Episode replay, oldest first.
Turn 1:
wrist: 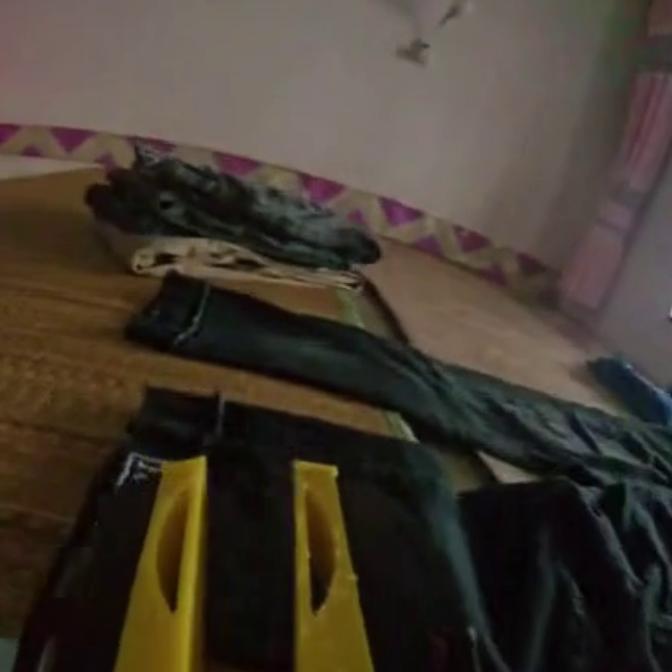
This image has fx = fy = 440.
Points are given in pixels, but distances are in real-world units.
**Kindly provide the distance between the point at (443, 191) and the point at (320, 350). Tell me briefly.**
Straight line: 185 cm.

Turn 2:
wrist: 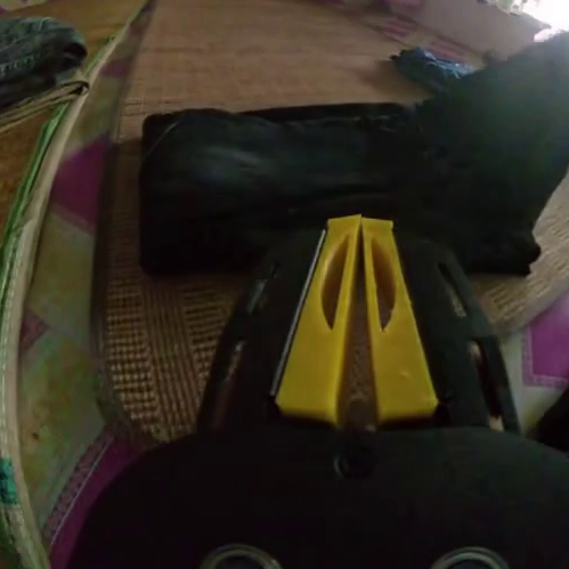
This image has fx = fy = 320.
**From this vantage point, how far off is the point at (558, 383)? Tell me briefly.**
It's roughly 22 cm from the lens.

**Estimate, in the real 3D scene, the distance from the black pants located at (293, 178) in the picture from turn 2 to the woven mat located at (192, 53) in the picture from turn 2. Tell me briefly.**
~52 cm

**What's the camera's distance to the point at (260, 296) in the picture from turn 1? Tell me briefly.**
It's roughly 58 cm from the lens.

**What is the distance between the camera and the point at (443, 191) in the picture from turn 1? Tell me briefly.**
Around 210 cm.

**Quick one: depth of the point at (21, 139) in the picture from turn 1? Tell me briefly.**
That's 168 cm.

